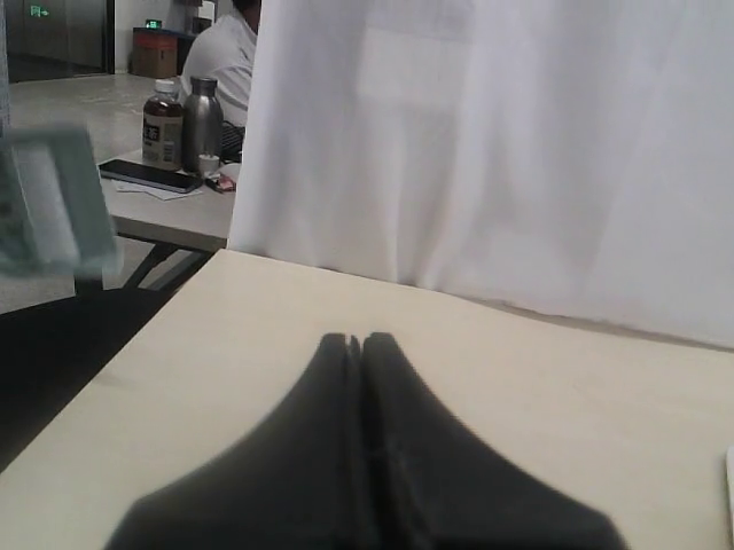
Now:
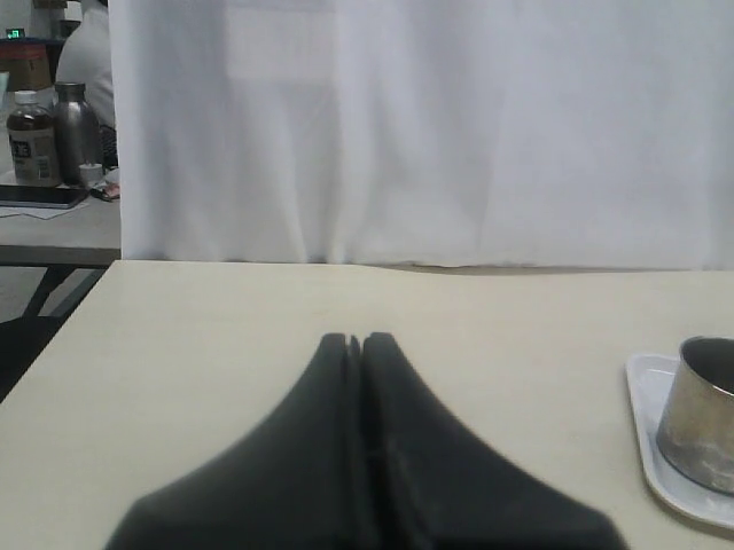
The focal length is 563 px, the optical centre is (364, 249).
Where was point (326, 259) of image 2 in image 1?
[416, 282]
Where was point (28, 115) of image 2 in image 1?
[163, 102]
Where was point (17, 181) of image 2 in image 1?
[143, 161]
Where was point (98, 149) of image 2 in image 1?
[217, 142]
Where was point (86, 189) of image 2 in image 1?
[202, 178]
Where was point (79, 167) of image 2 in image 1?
[199, 157]
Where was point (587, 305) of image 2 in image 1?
[688, 381]
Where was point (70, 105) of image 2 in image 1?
[201, 99]
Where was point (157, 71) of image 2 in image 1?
[292, 79]
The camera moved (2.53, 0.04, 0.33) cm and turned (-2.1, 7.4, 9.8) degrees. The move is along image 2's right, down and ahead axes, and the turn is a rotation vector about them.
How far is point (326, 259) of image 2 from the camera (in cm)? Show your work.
In image 1: (416, 282)
Lens distortion: small
Without the rotation = (416, 282) rotated by (2.1, -7.4, -9.8) degrees = (347, 258)
Disparity in x = 347 - 326 = 21 px
Pixels from centre = 347 - 364 = -17 px
Depth = (focal length * move right - pixels from centre * move ahead) / disparity = (563 * 2.53 - (-17) * 0.33) / 21 = (1424.39 - (-5.61)) / 21 = 1430 / 21 = 68.1 cm
